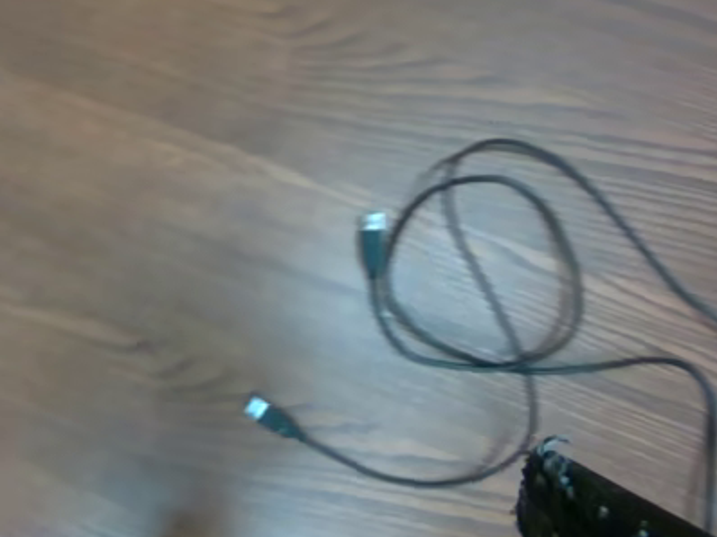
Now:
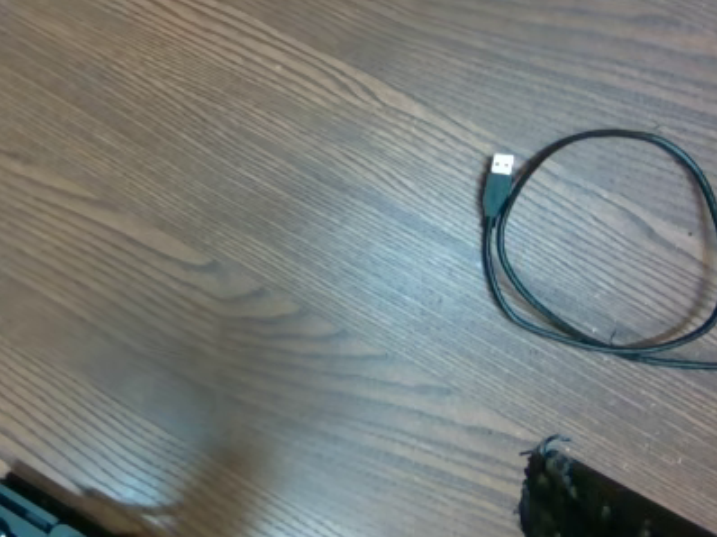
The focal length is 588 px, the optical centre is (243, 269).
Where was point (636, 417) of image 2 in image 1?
[536, 423]
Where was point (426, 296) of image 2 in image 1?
[336, 344]
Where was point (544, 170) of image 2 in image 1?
[419, 218]
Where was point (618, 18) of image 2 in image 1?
[459, 83]
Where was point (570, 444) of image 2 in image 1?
[483, 457]
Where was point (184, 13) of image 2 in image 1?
[88, 124]
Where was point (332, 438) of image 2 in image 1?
[273, 487]
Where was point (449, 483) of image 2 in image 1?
[384, 512]
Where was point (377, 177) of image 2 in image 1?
[277, 245]
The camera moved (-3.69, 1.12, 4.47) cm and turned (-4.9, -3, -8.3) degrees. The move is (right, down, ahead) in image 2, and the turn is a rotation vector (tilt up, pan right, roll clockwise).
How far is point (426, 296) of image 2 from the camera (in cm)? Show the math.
Same point in image 1: (336, 344)
Lens distortion: small
With the camera's turn undone = (336, 344) rotated by (4.9, 3, 8.3) degrees = (359, 309)
Parallax in x = 359 - 426 = -67 px
Pixels from centre = 359 - 243 = 116 px
Depth = (focal length * move right - pixels from centre * move ahead) / parallax = (588 * (-3.69) - 116 * 4.47) / (-67) = (-2169.72 - 518.52) / (-67) = -2688.24 / (-67) = 40.1 cm
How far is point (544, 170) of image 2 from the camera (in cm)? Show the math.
Same point in image 1: (419, 218)
Lens distortion: small
With the camera's turn undone = (419, 218) rotated by (4.9, 3, 8.3) degrees = (464, 195)
Parallax in x = 464 - 544 = -80 px
Pixels from centre = 464 - 243 = 221 px
Depth = (focal length * move right - pixels from centre * move ahead) / parallax = (588 * (-3.69) - 221 * 4.47) / (-80) = (-2169.72 - 987.87) / (-80) = -3157.59 / (-80) = 39.5 cm
